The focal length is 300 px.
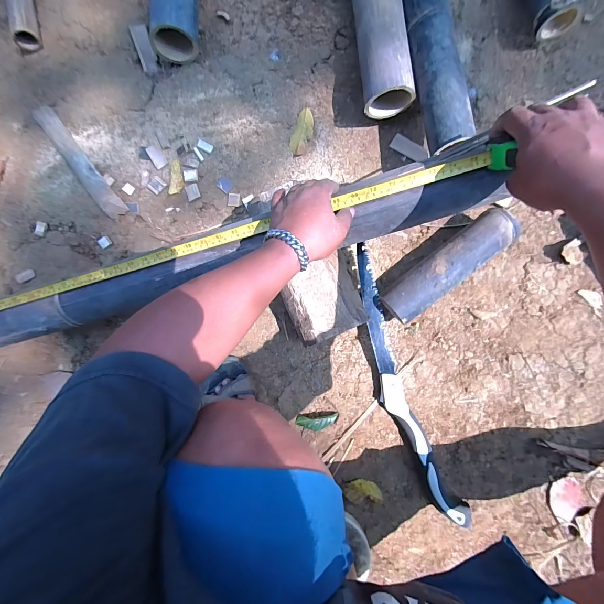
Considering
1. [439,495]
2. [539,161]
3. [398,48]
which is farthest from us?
[439,495]

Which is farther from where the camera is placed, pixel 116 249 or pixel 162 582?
pixel 116 249

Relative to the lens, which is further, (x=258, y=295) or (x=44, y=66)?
(x=44, y=66)

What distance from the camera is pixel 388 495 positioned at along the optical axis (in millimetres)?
622

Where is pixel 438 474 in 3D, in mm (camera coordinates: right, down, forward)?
(274, 345, 612)

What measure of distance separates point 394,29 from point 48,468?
739mm

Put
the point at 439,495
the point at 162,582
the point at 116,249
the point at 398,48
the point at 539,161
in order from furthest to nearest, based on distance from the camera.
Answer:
the point at 116,249, the point at 439,495, the point at 398,48, the point at 539,161, the point at 162,582

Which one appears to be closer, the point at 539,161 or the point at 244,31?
the point at 539,161

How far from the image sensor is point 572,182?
266mm

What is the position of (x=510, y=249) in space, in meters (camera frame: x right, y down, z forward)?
(0.427, -0.108, 0.625)

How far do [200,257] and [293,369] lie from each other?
0.303m

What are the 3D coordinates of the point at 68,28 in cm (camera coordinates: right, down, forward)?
(-53.3, -62.4, 69.6)

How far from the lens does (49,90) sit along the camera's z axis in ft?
2.230

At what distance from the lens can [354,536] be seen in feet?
1.977

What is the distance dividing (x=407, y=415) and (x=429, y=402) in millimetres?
63

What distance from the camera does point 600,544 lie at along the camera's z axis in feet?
1.429

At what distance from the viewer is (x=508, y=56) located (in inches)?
24.82

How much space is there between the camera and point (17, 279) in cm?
67.6

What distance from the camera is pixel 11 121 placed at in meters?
0.694

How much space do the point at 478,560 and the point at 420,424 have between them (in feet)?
0.718

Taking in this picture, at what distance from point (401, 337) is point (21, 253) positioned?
33.39 inches

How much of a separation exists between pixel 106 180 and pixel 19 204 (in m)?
0.221

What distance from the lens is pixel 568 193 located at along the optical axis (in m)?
0.271
